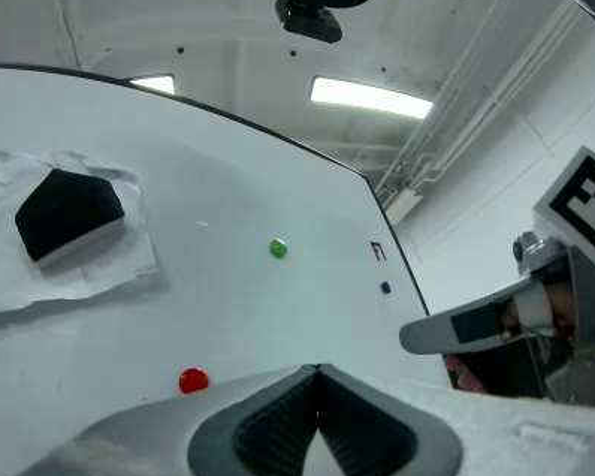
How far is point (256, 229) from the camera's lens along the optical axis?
0.363 meters

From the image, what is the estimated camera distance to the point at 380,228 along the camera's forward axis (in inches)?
25.82

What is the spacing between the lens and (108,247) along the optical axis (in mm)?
214

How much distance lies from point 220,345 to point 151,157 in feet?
0.954

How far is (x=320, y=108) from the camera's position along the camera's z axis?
2.548 meters

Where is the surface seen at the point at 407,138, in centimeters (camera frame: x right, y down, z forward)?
(162.6, -150.8, 301.4)

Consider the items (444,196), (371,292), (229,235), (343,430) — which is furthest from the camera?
(444,196)

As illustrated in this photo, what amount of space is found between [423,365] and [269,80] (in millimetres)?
2707

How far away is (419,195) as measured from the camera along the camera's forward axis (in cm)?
327.6

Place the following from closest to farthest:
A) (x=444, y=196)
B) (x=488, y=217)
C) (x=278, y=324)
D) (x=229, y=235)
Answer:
(x=278, y=324) < (x=229, y=235) < (x=488, y=217) < (x=444, y=196)

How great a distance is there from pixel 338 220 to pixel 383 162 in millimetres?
3300

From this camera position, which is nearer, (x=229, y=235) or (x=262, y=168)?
(x=229, y=235)

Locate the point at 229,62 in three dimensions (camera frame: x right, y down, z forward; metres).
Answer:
(-0.694, -1.765, 1.911)

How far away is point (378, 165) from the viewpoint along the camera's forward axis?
11.093 feet

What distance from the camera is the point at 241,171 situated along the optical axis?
416mm

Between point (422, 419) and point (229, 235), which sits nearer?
point (422, 419)

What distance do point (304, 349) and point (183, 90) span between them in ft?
8.914

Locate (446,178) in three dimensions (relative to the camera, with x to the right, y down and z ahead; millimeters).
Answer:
(2224, -913, 2954)

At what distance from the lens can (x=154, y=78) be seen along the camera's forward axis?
1.177m

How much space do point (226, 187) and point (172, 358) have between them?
0.270m

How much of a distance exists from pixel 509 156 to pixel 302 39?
8.908 ft

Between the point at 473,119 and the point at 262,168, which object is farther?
the point at 473,119

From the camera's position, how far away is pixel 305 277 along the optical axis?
371 millimetres
